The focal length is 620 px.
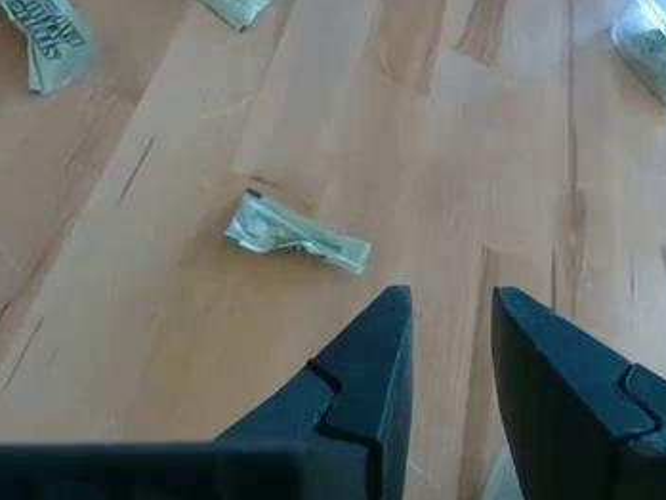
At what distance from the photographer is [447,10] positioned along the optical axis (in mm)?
384

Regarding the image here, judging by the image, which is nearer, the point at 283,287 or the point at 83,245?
the point at 83,245

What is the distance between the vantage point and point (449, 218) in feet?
1.033

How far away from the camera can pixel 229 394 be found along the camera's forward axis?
244mm

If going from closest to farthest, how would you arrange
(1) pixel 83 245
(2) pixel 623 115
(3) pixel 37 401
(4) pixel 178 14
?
(3) pixel 37 401, (1) pixel 83 245, (4) pixel 178 14, (2) pixel 623 115

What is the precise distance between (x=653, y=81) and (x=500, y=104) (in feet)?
0.486

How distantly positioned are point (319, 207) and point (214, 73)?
0.270 feet

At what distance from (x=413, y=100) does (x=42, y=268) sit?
201 millimetres

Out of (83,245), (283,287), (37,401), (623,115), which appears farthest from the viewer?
(623,115)

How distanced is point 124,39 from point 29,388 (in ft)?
0.521

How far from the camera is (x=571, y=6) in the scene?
0.436 meters

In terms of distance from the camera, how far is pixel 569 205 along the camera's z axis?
35.0 cm

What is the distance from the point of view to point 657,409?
0.209 ft

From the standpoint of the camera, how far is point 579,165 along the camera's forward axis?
0.367 m

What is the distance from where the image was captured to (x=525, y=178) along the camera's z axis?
0.346 m

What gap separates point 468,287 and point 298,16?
172 mm

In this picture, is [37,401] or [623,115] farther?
[623,115]

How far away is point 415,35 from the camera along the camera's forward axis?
36.2 centimetres

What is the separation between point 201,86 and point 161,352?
0.126 meters

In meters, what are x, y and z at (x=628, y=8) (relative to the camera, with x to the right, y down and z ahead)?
(0.218, -0.178, 0.426)

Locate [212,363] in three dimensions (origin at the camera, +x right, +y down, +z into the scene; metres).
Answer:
(-0.045, 0.043, 0.247)

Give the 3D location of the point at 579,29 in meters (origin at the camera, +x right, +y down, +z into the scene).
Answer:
(0.179, -0.160, 0.427)

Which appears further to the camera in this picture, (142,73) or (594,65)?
(594,65)
